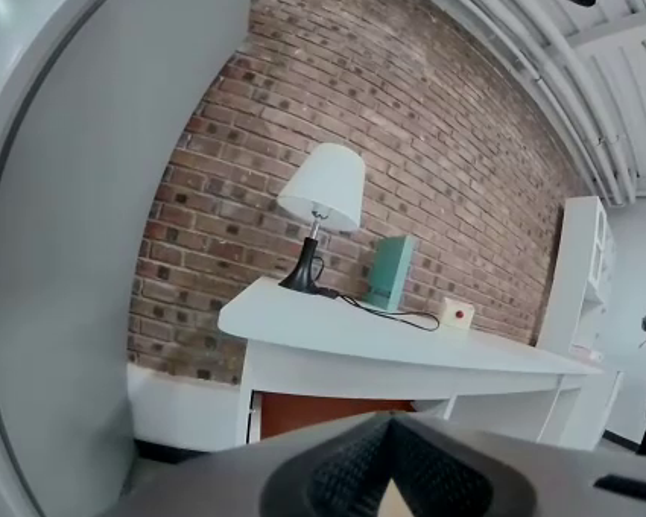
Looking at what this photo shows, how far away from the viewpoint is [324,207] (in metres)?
0.512

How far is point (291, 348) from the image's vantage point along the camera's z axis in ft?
0.711

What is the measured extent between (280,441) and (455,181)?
1.057 metres

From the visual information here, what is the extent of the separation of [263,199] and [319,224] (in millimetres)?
231

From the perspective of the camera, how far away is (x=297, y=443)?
0.228 ft

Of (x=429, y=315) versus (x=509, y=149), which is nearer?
(x=429, y=315)

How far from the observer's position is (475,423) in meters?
0.557

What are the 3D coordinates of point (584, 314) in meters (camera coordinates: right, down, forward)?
(2.015, 0.340, 1.024)

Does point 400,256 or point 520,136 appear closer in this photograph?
point 400,256

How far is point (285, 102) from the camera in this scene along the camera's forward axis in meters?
0.713

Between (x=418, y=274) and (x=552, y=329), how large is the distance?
3.482 feet

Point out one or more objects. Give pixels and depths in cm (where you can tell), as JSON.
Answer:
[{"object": "desk", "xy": [402, 350]}, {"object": "lamp", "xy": [321, 187], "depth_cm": 47.3}]

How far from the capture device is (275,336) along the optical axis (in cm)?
16.5

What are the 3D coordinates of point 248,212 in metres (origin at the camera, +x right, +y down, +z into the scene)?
(-0.218, -0.137, 0.696)

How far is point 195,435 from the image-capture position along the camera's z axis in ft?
1.982

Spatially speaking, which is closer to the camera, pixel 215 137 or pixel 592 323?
pixel 215 137

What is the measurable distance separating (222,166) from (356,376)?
0.684m

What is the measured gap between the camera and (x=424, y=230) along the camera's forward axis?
2.728ft
